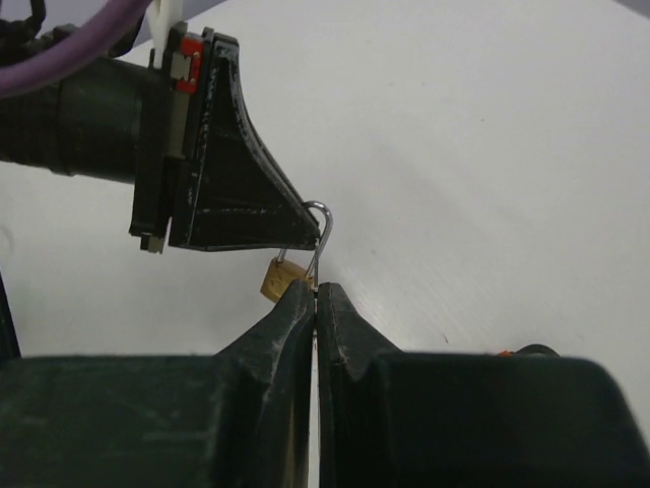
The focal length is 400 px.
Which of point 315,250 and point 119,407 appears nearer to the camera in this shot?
point 119,407

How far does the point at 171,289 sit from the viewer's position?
0.35 m

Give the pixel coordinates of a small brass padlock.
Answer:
(284,279)

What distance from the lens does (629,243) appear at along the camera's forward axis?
317 mm

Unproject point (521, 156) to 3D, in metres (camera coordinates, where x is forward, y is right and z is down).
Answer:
(0.366, 0.184, -0.078)

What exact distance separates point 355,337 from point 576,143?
0.37 m

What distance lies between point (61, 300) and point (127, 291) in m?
0.06

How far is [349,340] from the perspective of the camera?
8.8 cm

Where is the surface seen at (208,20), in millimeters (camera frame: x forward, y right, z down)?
(513, -148, -285)

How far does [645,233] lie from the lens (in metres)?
0.32

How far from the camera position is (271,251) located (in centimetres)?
35.2

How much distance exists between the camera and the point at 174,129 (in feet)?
0.55

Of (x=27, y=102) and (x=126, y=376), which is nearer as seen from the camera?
(x=126, y=376)

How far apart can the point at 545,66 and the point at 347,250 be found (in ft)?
0.95

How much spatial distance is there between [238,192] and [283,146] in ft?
0.69

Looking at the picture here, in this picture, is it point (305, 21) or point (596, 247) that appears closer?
point (596, 247)

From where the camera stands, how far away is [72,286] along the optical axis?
1.188ft

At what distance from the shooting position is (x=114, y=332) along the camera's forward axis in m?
0.34
